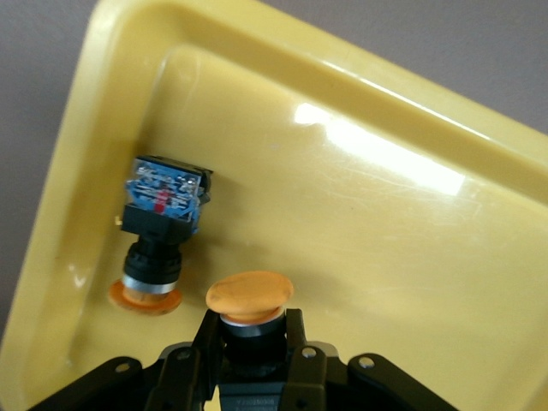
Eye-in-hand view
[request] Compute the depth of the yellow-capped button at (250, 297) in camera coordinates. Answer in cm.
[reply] Maybe 13.8 centimeters.
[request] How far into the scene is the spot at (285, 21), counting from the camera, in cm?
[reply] Approximately 14.0 centimeters.
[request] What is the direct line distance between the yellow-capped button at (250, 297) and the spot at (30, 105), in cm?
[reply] I get 16.2 centimeters.
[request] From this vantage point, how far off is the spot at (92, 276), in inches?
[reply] Looks like 7.8 inches.
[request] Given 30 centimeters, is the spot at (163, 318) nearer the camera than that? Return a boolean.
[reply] true
